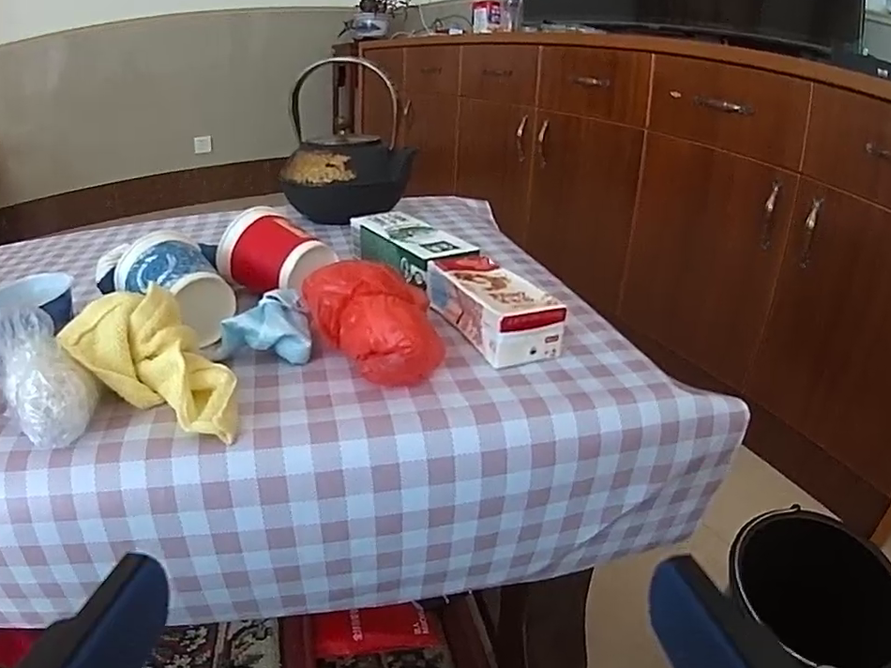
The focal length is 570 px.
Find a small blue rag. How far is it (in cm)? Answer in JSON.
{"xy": [269, 333], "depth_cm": 33.2}
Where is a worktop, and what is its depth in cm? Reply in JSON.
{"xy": [324, 467], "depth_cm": 28.5}
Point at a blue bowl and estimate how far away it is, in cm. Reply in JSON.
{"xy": [25, 310], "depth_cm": 28.7}
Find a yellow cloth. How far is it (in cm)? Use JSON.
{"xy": [158, 356], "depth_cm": 30.2}
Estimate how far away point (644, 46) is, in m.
0.972
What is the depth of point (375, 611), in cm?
57.5
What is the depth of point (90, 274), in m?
0.520
